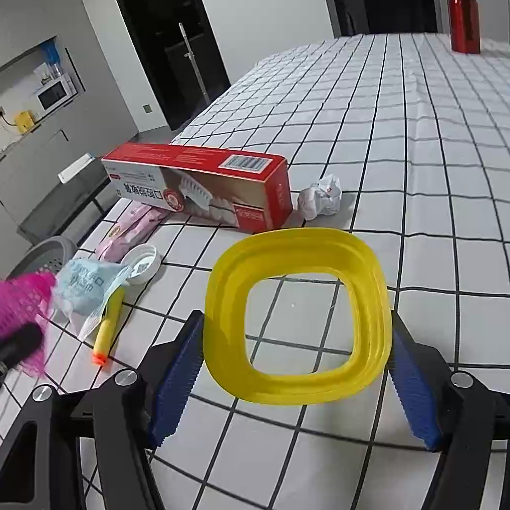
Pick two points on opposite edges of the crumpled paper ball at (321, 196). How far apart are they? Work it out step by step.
Actual span ≈ 3.5 cm
Endpoints: (297, 203), (341, 192)
Span in the image = √((341 − 297)² + (203 − 192)²) = 45 px
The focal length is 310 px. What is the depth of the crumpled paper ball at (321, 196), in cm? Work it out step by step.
Distance from the camera = focal length × actual span / span in the image = 310 × 3.5 / 45 = 24.1 cm
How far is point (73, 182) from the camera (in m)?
1.422
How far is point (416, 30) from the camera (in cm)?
262.1
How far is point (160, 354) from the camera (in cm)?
8.5
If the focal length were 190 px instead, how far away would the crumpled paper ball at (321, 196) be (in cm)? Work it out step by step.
Distance from the camera = focal length × actual span / span in the image = 190 × 3.5 / 45 = 14.8 cm
